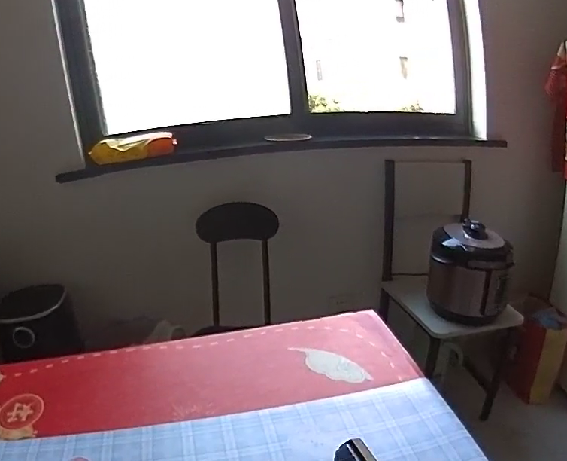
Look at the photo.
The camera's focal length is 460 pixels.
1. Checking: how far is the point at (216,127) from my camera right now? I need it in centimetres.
148.4
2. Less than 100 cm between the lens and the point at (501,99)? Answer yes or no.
No.
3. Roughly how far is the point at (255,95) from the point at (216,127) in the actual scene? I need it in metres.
0.173
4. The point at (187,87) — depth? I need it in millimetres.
1445
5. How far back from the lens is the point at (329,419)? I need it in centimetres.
55.2
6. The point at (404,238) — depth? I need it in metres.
1.632
